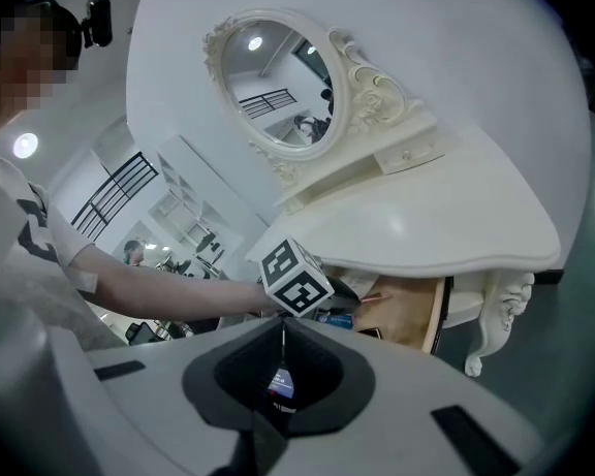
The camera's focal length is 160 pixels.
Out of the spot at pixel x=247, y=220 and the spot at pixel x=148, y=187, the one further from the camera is the spot at pixel x=148, y=187.
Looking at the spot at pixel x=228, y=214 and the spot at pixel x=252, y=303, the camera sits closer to the spot at pixel x=252, y=303.
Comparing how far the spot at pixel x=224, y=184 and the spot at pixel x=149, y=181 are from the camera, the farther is the spot at pixel x=149, y=181.
